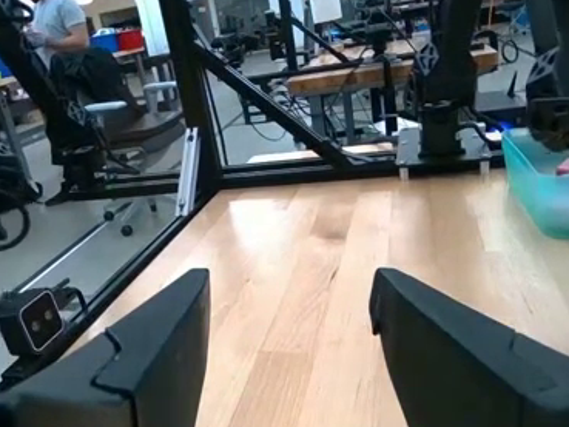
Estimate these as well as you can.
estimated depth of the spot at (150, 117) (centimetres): 315.3
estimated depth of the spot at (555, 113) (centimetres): 39.2
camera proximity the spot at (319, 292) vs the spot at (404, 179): spot at (319, 292)
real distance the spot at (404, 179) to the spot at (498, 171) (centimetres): 12.3
